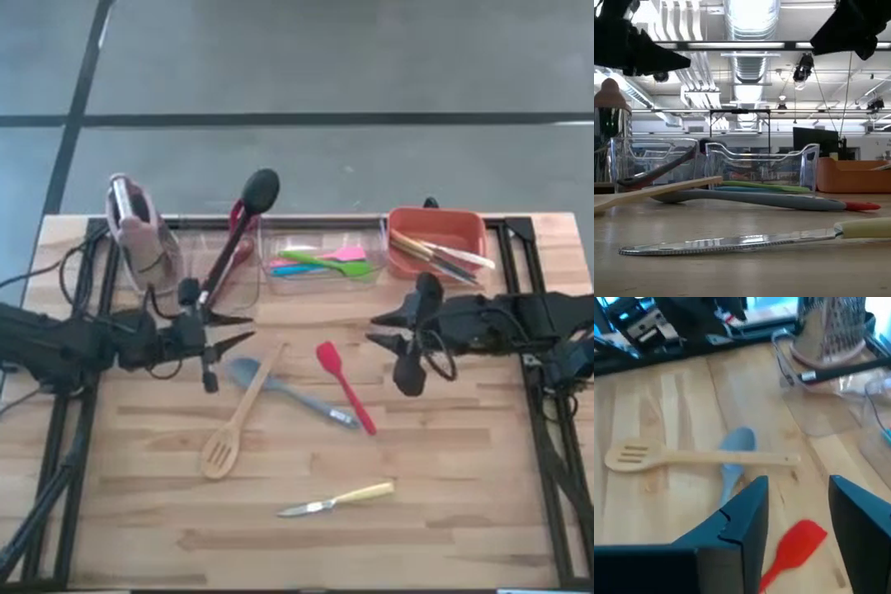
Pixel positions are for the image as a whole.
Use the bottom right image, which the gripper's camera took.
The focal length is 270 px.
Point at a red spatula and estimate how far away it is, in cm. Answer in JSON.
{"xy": [792, 550], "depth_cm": 31.3}
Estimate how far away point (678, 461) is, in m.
0.390
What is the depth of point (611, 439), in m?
0.440
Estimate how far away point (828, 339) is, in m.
0.496
